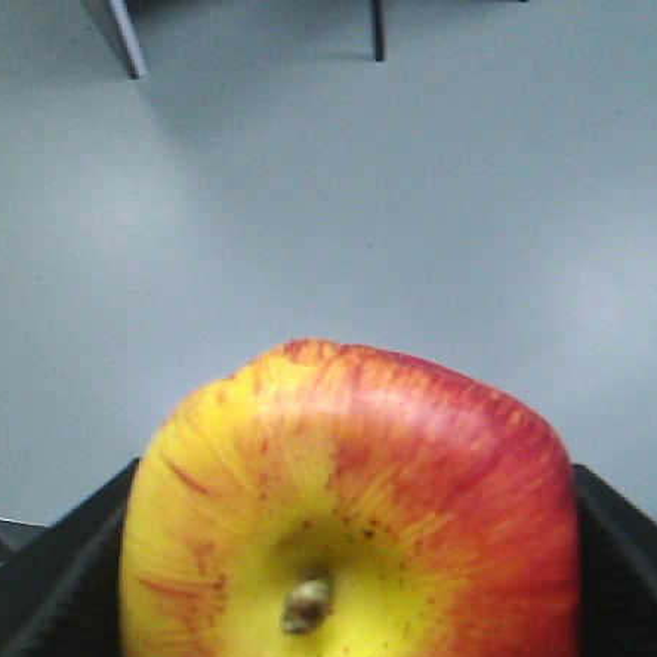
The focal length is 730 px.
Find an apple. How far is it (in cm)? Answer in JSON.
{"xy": [352, 518], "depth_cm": 9.8}
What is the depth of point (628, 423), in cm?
118.0
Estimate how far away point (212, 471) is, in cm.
9.8
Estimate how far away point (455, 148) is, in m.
1.392
